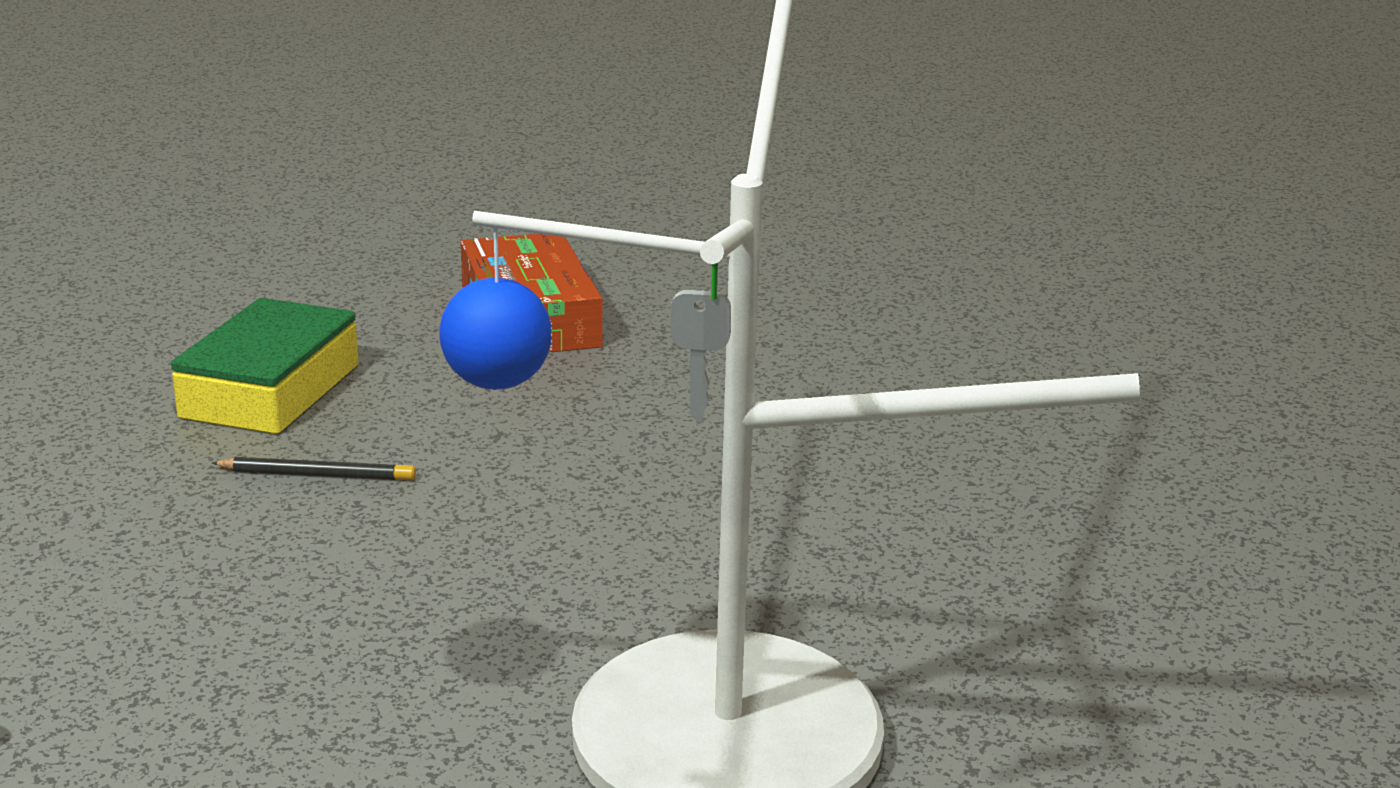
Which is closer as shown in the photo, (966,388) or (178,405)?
(966,388)

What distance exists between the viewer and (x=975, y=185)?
1.39 metres

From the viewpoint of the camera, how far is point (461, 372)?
0.66 meters

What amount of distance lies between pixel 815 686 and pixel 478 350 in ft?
0.71

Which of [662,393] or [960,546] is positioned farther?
[662,393]

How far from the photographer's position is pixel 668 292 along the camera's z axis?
1.18 m

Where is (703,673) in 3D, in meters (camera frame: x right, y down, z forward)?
(0.002, 0.121, 0.752)

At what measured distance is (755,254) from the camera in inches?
24.97

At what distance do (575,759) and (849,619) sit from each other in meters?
0.16

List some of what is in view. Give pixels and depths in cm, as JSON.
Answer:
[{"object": "pen", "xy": [319, 468], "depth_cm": 92.8}, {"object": "ball", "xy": [495, 333], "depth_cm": 64.6}]

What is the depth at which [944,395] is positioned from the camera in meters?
0.65

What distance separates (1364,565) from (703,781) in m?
0.39

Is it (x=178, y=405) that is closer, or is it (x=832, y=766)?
(x=832, y=766)

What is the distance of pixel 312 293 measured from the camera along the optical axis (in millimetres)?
1160

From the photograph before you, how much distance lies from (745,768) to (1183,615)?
0.25 meters

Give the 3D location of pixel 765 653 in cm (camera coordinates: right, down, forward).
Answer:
(2.9, 11.4, 76.6)

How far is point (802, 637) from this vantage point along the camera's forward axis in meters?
0.80

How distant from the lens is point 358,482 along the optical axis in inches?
36.50
